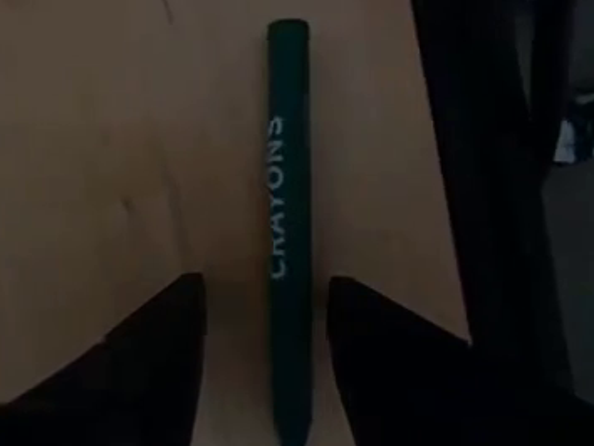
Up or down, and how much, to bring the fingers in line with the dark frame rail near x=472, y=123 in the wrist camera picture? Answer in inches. Up: 1.3 inches.
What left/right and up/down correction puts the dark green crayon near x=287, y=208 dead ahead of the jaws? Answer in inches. Right: 0.1 inches, up: 0.8 inches.
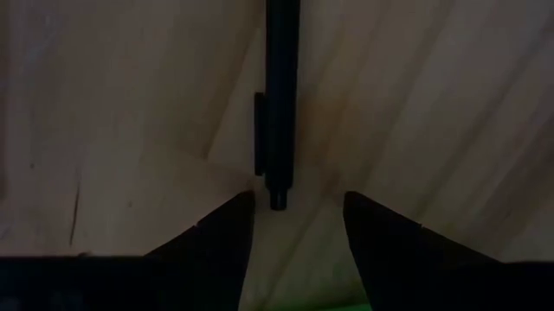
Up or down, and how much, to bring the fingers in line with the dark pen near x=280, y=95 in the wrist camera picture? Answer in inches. Up: 1.7 inches.
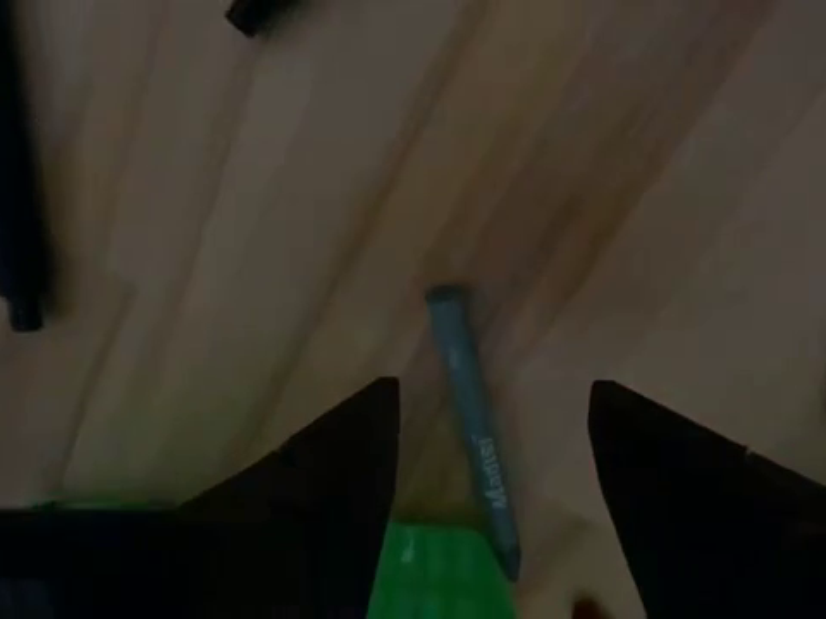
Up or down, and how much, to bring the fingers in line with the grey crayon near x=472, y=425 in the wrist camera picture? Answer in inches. Down: 0.7 inches.
